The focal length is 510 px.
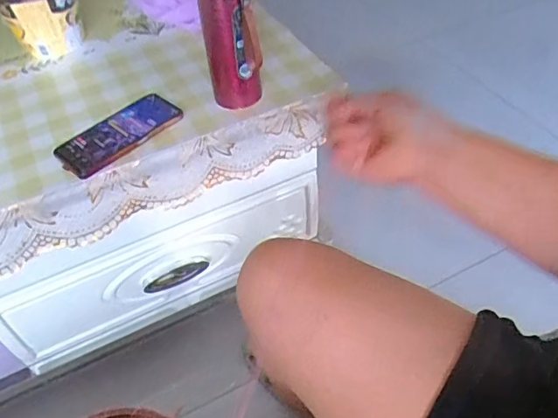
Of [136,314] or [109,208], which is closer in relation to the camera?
[109,208]

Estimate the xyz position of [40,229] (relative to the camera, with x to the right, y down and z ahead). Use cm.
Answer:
(-30.5, 2.6, 65.4)

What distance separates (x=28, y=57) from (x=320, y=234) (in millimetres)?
605

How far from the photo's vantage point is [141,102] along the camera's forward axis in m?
0.73

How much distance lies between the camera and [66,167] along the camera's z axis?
64.0cm

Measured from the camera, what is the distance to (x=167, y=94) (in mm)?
756

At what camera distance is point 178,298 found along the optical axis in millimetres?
932

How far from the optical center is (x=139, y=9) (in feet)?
3.10

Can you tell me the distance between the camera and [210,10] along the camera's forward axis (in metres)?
0.62

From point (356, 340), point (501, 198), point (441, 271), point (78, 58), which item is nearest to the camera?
point (501, 198)

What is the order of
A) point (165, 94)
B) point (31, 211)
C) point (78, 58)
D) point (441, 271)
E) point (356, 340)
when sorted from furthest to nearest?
point (441, 271) → point (78, 58) → point (165, 94) → point (31, 211) → point (356, 340)

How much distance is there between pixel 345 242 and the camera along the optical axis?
1.06 meters

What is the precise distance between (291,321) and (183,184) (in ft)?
1.00

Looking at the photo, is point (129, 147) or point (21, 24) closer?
point (129, 147)

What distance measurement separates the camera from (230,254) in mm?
914

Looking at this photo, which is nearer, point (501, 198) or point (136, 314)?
point (501, 198)

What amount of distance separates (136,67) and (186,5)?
203 millimetres

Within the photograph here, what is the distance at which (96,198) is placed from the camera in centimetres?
66.4

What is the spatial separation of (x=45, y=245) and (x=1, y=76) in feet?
1.06

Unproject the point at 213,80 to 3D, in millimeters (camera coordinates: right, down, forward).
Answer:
(-91, -181, 718)

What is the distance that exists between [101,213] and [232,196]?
0.650 ft

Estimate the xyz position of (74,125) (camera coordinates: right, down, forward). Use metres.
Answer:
(-0.283, -0.116, 0.708)

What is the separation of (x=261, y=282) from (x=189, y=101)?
1.140 ft
